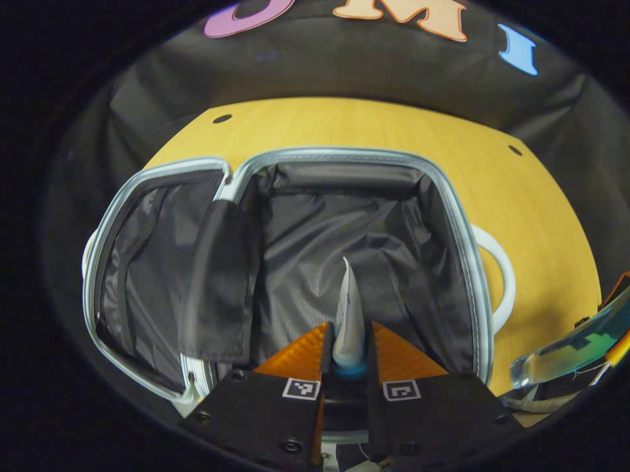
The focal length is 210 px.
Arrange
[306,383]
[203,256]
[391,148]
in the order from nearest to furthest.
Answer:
[306,383] → [203,256] → [391,148]

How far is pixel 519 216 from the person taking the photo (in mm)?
231

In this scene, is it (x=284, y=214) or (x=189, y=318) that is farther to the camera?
(x=284, y=214)

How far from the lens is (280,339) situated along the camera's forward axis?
17.0 cm

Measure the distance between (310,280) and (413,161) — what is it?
180 millimetres

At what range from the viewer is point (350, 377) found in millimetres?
89

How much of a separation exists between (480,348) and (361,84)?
2.036 ft

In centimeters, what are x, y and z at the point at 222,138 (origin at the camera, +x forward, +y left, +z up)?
(37.8, 21.1, 23.4)

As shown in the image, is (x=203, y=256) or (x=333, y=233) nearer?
(x=203, y=256)

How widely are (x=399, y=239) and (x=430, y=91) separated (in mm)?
507

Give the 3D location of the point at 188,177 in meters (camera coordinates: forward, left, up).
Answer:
(0.234, 0.173, 0.087)

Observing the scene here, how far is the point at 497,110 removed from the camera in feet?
1.099

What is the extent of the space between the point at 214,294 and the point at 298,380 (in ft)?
0.350

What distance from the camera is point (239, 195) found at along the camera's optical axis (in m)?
0.196

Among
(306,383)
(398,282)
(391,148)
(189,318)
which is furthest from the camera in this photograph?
(391,148)

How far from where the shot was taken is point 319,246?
0.221 metres

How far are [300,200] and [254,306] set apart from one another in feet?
0.476

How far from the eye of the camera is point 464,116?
0.407 m

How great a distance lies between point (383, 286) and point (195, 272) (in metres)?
0.172

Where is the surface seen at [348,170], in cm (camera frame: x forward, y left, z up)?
(21.8, -3.4, 8.2)

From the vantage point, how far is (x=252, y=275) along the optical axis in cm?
18.6

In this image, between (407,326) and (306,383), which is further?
(407,326)

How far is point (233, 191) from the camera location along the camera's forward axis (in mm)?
192
